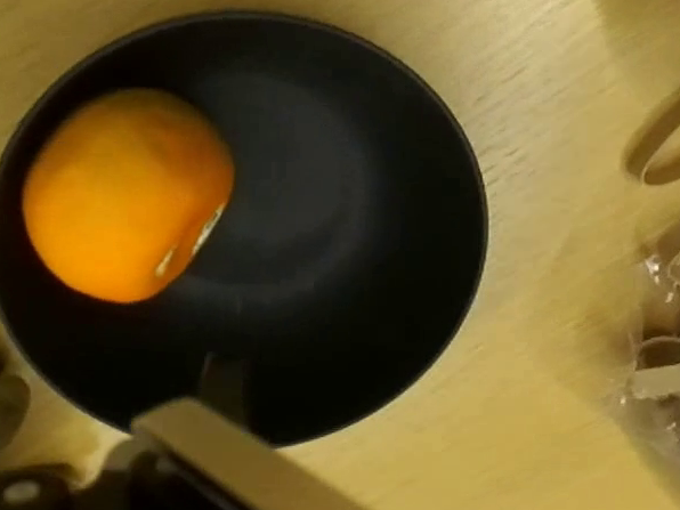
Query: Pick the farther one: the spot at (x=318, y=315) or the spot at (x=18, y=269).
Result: The spot at (x=318, y=315)
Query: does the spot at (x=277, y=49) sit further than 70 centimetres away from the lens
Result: No
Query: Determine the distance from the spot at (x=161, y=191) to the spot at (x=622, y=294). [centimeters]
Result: 23.7 centimetres
